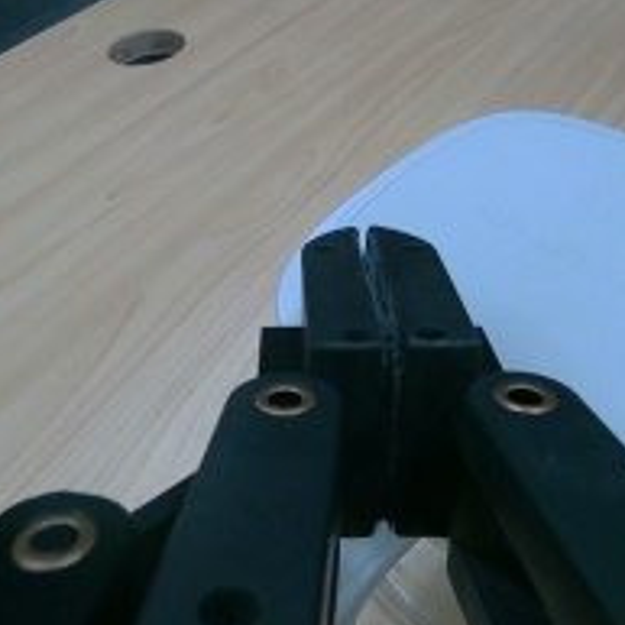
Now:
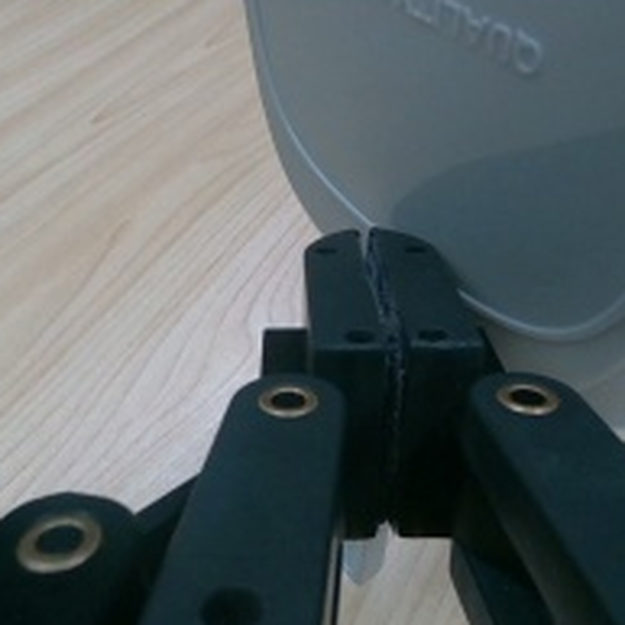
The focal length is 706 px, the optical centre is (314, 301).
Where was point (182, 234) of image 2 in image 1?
[193, 309]
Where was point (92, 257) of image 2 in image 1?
[108, 331]
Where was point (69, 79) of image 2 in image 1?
[85, 155]
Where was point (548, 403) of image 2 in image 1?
on the gripper
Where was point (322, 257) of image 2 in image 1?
on the gripper
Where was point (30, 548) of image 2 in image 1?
on the gripper
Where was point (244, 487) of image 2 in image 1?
on the gripper
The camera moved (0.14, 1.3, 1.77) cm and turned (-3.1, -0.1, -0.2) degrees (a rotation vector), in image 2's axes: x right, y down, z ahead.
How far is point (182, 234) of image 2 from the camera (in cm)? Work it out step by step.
In image 1: (193, 309)
Lens distortion: small
With the camera's turn undone = (193, 309) rotated by (3.1, 0.1, 0.2) degrees = (194, 270)
Disparity in y = 270 - 234 = 36 px
Pixels from centre = 270 - 301 = -31 px
Depth = (focal length · move down - pixels from centre · move ahead) / disparity = (706 · 1.3 - (-31) · 1.77) / 36 = (917.8 - (-54.87)) / 36 = 972.67 / 36 = 27.0 cm
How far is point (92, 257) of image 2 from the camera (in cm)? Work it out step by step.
In image 1: (108, 331)
Lens distortion: small
With the camera's turn undone = (108, 331) rotated by (3.1, 0.1, 0.2) degrees = (109, 292)
Disparity in y = 292 - 257 = 35 px
Pixels from centre = 292 - 301 = -9 px
Depth = (focal length · move down - pixels from centre · move ahead) / disparity = (706 · 1.3 - (-9) · 1.77) / 35 = (917.8 - (-15.93)) / 35 = 933.73 / 35 = 26.7 cm
